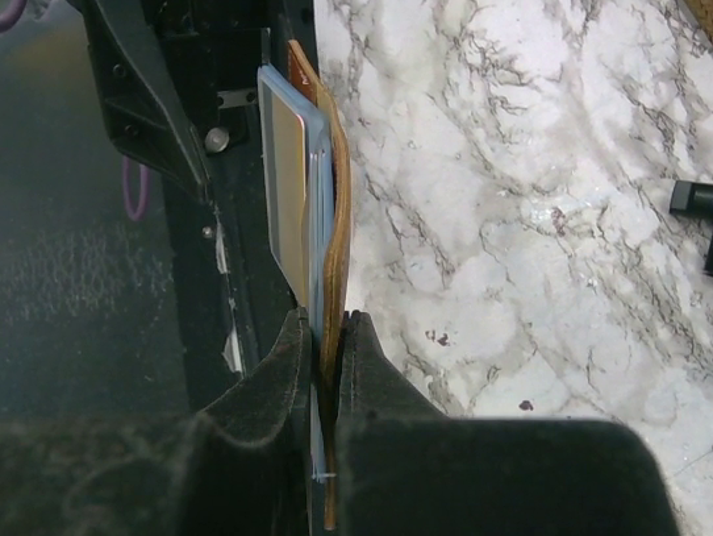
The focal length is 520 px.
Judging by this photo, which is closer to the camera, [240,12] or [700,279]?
[240,12]

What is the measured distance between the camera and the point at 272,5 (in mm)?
259

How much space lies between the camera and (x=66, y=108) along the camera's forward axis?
25.88 inches

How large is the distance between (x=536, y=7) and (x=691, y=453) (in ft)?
1.256

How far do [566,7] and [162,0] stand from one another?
1.174 ft

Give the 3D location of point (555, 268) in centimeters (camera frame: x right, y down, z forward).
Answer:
(15.5, 0.0, 40.0)

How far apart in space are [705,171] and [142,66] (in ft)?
1.269

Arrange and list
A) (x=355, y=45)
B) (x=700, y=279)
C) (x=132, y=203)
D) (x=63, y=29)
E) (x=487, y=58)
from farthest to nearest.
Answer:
(x=63, y=29) → (x=132, y=203) → (x=355, y=45) → (x=487, y=58) → (x=700, y=279)

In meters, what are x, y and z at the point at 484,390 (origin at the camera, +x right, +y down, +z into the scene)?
(0.099, 0.094, 0.399)

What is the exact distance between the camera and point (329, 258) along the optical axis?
113 mm

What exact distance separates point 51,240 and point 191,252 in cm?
21.0

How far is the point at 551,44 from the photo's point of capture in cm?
44.3

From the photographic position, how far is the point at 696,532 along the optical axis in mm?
332

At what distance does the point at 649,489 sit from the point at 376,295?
0.417m

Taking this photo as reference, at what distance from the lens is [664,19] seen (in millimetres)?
413

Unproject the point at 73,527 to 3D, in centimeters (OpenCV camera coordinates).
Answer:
(-1.6, 1.5, 3.0)

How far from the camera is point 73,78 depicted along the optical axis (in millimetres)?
667

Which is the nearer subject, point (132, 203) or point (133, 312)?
point (133, 312)

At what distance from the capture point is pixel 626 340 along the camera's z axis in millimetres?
372

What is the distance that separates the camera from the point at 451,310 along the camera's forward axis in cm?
42.2

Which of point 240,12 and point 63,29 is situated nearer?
point 240,12

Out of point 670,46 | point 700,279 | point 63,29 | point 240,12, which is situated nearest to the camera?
point 240,12

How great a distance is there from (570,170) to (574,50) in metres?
0.111
